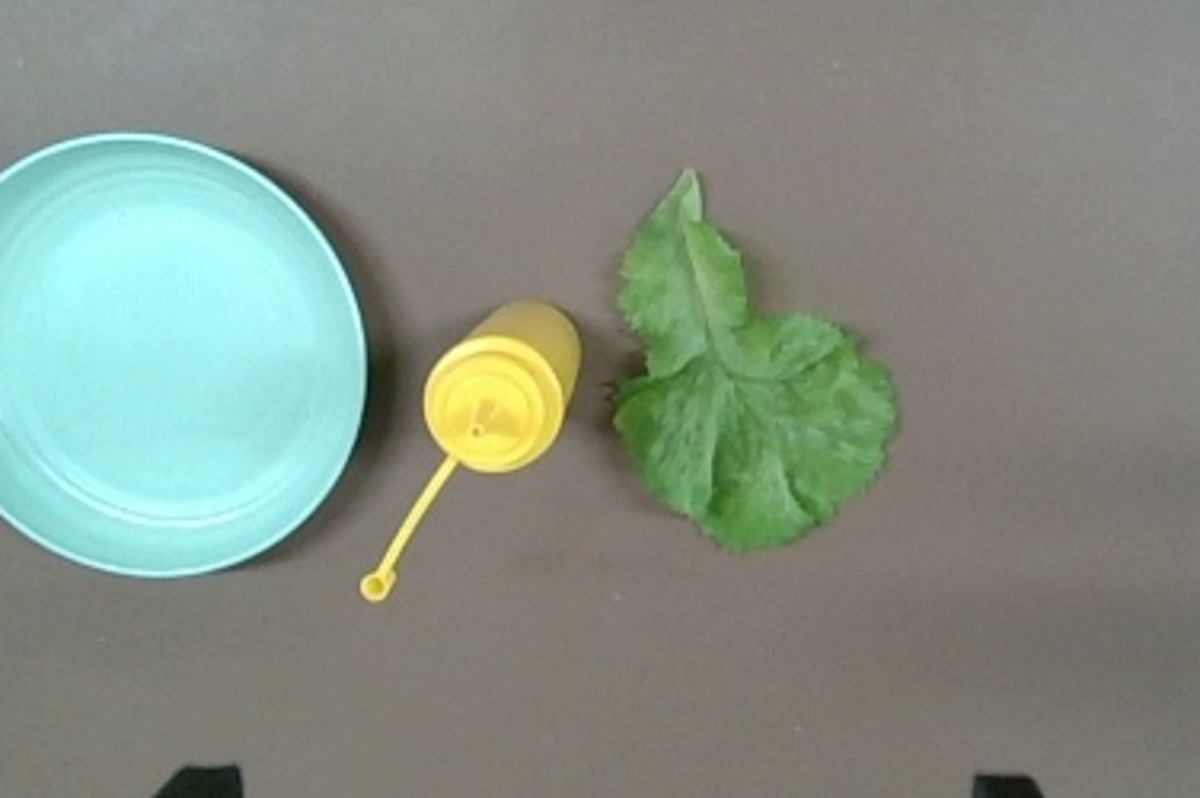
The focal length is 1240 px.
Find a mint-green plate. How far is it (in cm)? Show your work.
Location: (142, 346)
Edge pixels: (143, 135), (143, 576)
Size in the image = 576 − 135 = 441 px
Physical size ≈ 19.7 cm
Distance from the camera = focal length × physical size / size in the image = 1240 × 19.7 / 441 = 55.4 cm
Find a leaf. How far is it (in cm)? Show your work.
Location: (761, 419)
Edge pixels: (623, 282), (838, 504)
Size in the image = √((838 − 623)² + (504 − 282)²) = 309 px
Physical size ≈ 14.0 cm
Distance from the camera = focal length × physical size / size in the image = 1240 × 14.0 / 309 = 56.2 cm
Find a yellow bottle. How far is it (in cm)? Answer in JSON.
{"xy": [496, 394], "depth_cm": 41.0}
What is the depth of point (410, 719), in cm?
59.2
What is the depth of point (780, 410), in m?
0.554
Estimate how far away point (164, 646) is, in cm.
58.9
